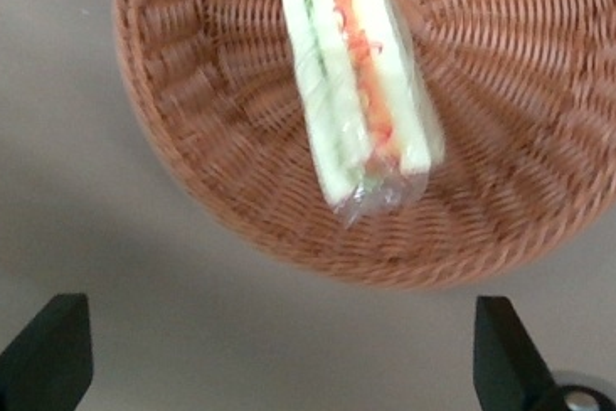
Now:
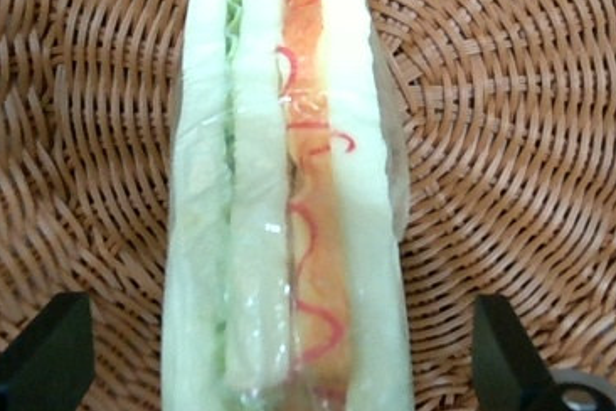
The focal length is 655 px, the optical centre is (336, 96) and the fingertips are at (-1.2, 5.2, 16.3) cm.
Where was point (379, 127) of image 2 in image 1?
[393, 36]
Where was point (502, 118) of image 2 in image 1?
[482, 9]
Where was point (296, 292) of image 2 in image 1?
[368, 121]
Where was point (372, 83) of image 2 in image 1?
[386, 14]
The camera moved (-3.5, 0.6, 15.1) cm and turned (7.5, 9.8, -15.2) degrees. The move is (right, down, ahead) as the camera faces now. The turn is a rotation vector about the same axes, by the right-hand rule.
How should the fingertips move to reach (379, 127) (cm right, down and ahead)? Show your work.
In image 1: (393, 36)
Lens distortion: small
Corrected for the turn = (393, 36) rotated by (-7.5, -9.8, 15.2) degrees = (284, 123)
Disparity in x = 284 - 379 = -95 px
Pixels from centre = 284 - 336 = -52 px
Depth = (focal length * move right - pixels from centre * move ahead) / disparity = (655 * (-3.5) - (-52) * 15.1) / (-95) = (-2292.5 - (-785.2)) / (-95) = -1507.3 / (-95) = 15.9 cm
Right of the camera = (x - centre x) * depth / focal length = (379 - 336) * 15.9 / 655 = 1.0 cm
Down from the camera = (y - centre y) * depth / focal length = (127 - 96) * 15.9 / 655 = 0.8 cm
Offset = (right, down, depth) - fingertips = (1.0, 0.8, 15.9) - (-1.2, 5.2, 16.3) = (2.2, -4.4, -0.4) cm
Would closing now pinch that exact spot? no
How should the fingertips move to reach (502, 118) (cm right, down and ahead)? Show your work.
In image 1: (482, 9)
Lens distortion: small
Corrected for the turn = (482, 9) rotated by (-7.5, -9.8, 15.2) degrees = (374, 121)
Disparity in x = 374 - 502 = -128 px
Pixels from centre = 374 - 336 = 38 px
Depth = (focal length * move right - pixels from centre * move ahead) / disparity = (655 * (-3.5) - 38 * 15.1) / (-128) = (-2292.5 - 573.8) / (-128) = -2866.3 / (-128) = 22.4 cm
Right of the camera = (x - centre x) * depth / focal length = (502 - 336) * 22.4 / 655 = 5.7 cm
Down from the camera = (y - centre y) * depth / focal length = (118 - 96) * 22.4 / 655 = 0.8 cm
Offset = (right, down, depth) - fingertips = (5.7, 0.8, 22.4) - (-1.2, 5.2, 16.3) = (6.9, -4.4, 6.1) cm
Would closing now pinch that exact spot? no
